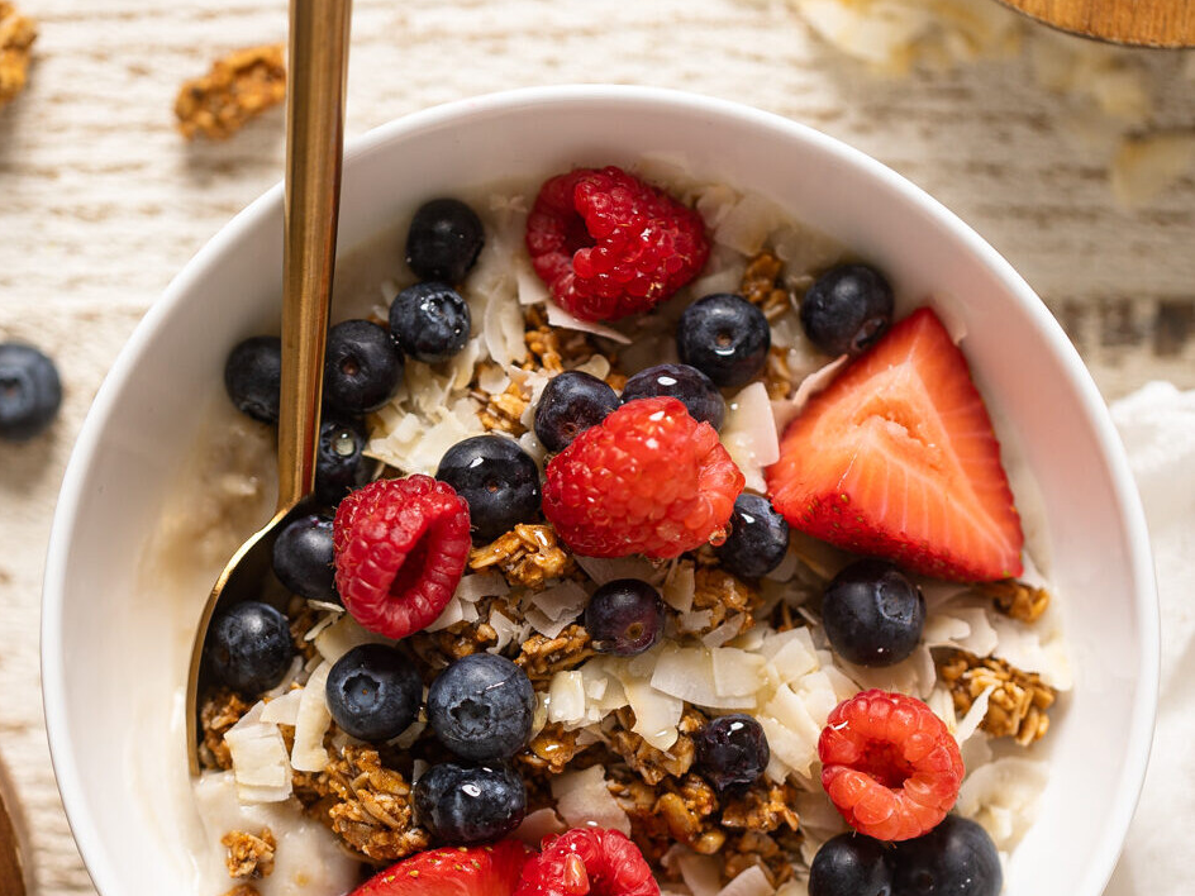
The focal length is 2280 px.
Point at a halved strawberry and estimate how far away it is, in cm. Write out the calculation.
Pixel: (904, 461)
Opposite edges: (842, 372), (980, 578)
Apparent size = √((980 − 842)² + (578 − 372)²) = 248 px
Real size ≈ 3.3 cm
Depth = focal length × real size / apparent size = 2280 × 3.3 / 248 = 30.3 cm
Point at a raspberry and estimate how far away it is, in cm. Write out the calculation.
Pixel: (642, 484)
Opposite edges: (543, 501), (738, 467)
Apparent size = √((738 − 543)² + (501 − 467)²) = 198 px
Real size ≈ 2.4 cm
Depth = focal length × real size / apparent size = 2280 × 2.4 / 198 = 27.6 cm
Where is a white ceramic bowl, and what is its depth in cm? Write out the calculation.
Pixel: (141, 689)
Opposite edges: (52, 697), (1156, 627)
Apparent size = √((1156 − 52)² + (697 − 627)²) = 1106 px
Real size ≈ 14.6 cm
Depth = focal length × real size / apparent size = 2280 × 14.6 / 1106 = 30.1 cm
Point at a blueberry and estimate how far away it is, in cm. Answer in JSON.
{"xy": [948, 875], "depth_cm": 29.8}
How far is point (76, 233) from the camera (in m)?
0.336
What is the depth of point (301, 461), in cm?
29.8
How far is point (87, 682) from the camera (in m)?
0.303
